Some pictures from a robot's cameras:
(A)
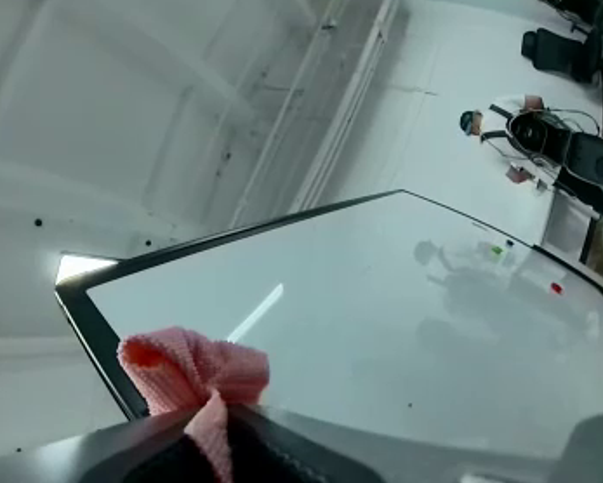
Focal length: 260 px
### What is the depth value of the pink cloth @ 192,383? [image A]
Approximately 89 millimetres.

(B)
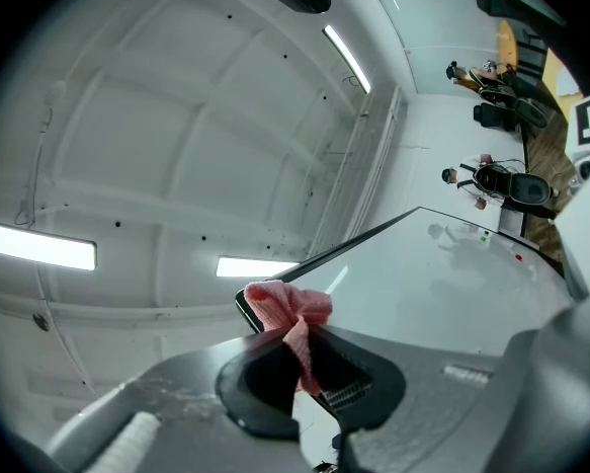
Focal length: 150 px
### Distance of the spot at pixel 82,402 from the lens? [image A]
Roughly 1753 millimetres from the viewpoint.

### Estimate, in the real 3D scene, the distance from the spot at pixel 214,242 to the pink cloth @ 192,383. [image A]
About 198 millimetres.

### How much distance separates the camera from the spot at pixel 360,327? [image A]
Its depth is about 200 millimetres.

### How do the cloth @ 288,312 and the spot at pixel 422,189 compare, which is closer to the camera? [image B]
The cloth @ 288,312, I think.

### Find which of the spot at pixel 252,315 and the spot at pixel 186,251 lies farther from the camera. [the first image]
The spot at pixel 186,251 is further.

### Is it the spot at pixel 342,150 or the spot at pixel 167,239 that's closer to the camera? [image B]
The spot at pixel 167,239 is nearer the lens.

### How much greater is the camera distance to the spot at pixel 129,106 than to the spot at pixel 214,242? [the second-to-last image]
The spot at pixel 129,106 is farther by 1405 millimetres.

